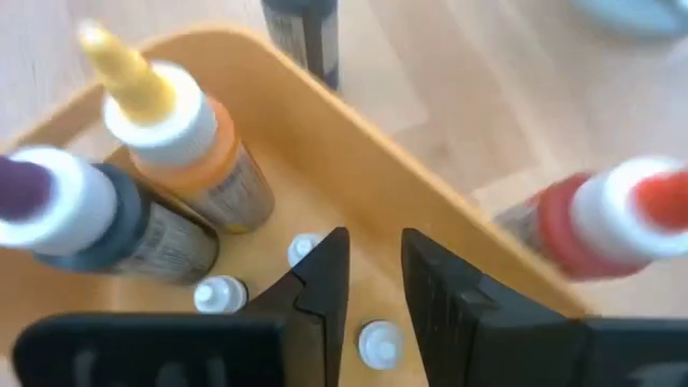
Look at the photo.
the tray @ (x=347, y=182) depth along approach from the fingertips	5.0 cm
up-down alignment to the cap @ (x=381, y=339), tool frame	down: 5.6 cm
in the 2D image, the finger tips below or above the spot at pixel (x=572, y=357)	above
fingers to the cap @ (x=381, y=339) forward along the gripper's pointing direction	2.3 cm
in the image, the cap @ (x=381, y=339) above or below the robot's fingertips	below
